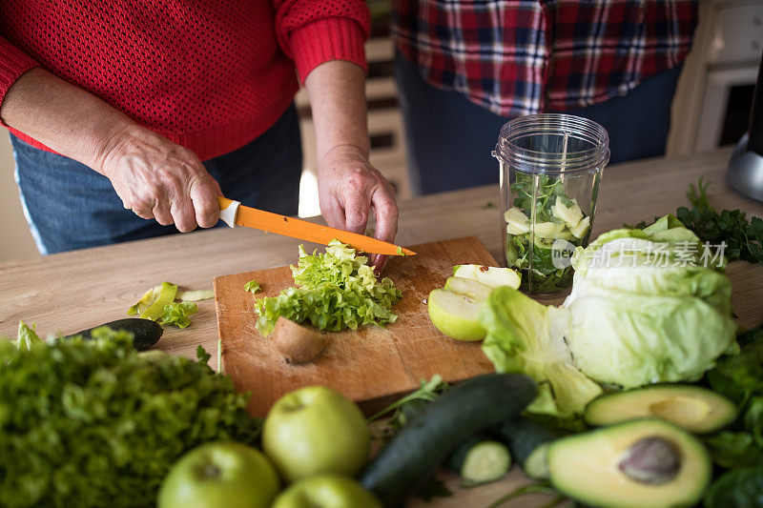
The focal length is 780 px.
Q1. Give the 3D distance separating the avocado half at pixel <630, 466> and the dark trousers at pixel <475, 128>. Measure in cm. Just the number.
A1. 74.0

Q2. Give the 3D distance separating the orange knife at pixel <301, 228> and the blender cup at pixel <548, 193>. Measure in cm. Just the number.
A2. 25.2

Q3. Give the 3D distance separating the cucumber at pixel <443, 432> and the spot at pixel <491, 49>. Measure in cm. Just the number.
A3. 64.8

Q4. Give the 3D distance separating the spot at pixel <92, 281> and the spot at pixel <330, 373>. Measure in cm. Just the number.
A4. 32.7

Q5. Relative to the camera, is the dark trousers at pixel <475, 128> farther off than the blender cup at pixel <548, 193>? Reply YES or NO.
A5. YES

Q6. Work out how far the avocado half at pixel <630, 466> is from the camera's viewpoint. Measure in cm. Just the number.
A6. 54.1

